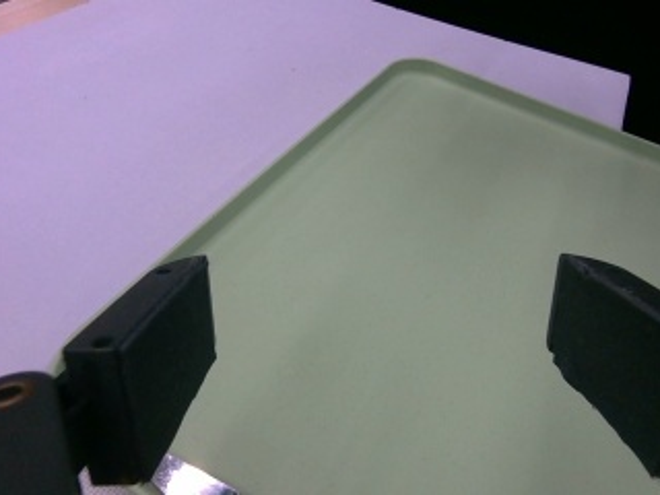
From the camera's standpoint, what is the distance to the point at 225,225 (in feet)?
0.89

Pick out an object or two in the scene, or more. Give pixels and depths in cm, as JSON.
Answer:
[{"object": "silvery utensil", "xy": [182, 475], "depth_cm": 18.5}]

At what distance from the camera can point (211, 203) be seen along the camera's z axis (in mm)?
288

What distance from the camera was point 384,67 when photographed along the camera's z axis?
0.41 m

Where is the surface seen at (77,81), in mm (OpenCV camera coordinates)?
(-200, -132, 361)

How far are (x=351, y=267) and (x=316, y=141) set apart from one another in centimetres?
11.4

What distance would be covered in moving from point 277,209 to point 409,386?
5.30 inches

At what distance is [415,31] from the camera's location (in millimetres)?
466

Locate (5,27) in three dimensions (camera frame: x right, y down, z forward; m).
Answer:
(-0.295, -0.200, 0.416)

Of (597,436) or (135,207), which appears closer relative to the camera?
(597,436)

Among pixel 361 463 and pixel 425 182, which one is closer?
pixel 361 463

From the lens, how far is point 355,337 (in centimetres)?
23.0

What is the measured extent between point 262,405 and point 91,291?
0.11m

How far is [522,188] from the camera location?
31.4 cm

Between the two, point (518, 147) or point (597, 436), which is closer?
point (597, 436)

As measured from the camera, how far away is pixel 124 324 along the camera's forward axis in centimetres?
6.8

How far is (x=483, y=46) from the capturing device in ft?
1.50

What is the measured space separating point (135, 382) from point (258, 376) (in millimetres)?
155
